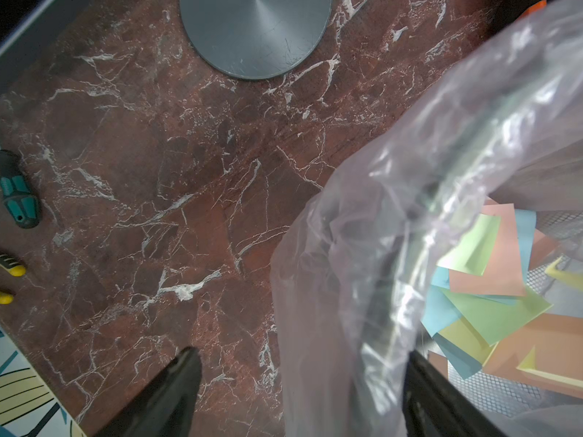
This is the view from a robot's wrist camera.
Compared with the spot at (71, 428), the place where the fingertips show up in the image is higher.
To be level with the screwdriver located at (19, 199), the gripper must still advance 22.4 cm.
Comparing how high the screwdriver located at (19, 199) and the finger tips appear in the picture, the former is higher.
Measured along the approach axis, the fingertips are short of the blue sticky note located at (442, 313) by 10.6 cm.
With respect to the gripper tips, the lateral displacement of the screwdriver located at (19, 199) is 35.2 cm to the left.
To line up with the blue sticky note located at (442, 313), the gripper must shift right.
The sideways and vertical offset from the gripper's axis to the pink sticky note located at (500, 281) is 16.7 cm to the right and 4.7 cm down.
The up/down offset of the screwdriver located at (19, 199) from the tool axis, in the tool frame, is 3.3 cm down.
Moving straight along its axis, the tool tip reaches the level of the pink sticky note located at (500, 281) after 9.5 cm.
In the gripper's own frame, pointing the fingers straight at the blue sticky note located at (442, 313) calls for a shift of 13.7 cm to the right and 9.2 cm down.
